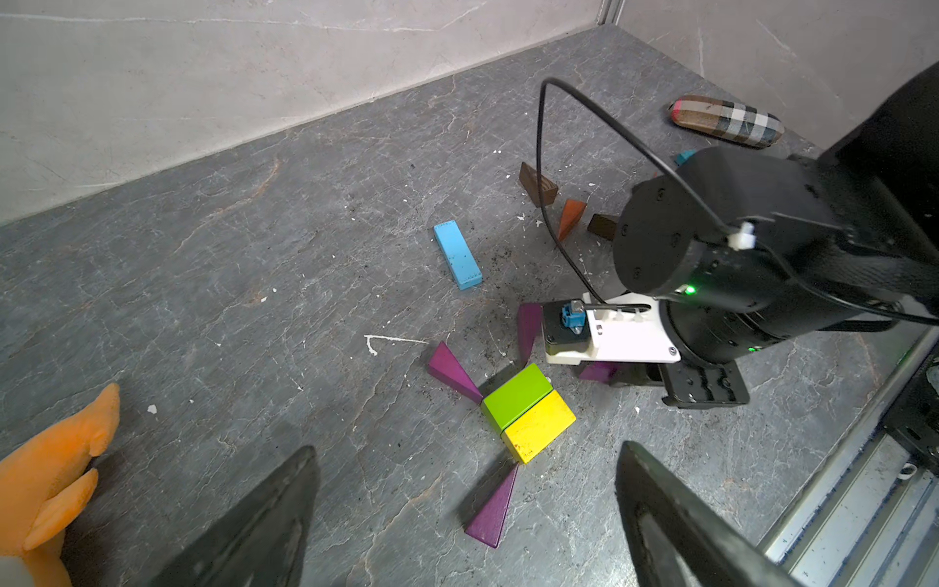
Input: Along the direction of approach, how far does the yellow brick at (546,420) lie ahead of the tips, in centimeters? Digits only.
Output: 14.0
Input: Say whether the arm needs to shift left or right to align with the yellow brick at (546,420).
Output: right
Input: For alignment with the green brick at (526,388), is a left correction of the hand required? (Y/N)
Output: N.
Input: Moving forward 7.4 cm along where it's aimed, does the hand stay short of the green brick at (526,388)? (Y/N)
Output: Y.
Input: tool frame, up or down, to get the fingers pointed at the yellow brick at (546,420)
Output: down
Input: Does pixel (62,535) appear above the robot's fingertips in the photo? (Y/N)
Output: N.
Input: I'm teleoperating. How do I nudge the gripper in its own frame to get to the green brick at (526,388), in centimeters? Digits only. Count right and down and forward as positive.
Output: 5.3, 12.8, 16.2
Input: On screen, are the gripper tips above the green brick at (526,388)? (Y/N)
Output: N.
